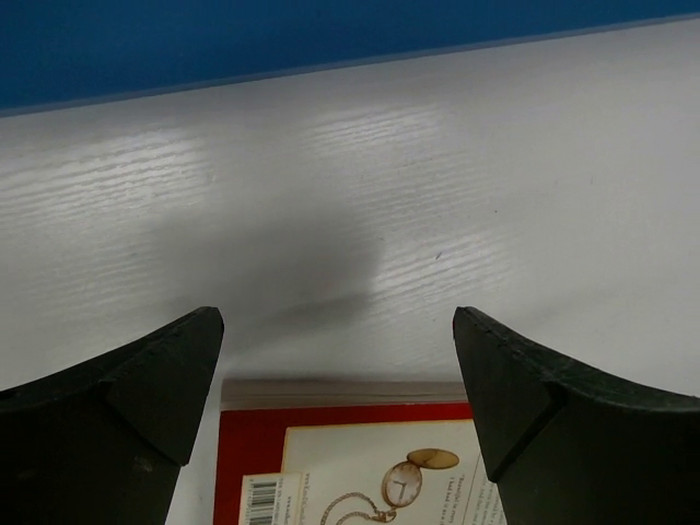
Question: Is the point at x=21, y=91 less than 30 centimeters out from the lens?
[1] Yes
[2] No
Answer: [1] Yes

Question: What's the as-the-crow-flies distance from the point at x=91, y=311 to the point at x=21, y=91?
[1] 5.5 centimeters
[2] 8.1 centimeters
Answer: [2] 8.1 centimeters

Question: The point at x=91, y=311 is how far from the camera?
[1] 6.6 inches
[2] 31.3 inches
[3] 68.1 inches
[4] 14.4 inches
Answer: [1] 6.6 inches

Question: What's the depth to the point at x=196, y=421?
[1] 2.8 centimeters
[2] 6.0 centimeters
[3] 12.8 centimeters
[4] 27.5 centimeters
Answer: [3] 12.8 centimeters

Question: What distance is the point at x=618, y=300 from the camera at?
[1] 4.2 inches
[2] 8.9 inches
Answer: [2] 8.9 inches

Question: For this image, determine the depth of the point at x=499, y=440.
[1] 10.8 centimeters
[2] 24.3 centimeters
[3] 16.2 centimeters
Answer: [1] 10.8 centimeters

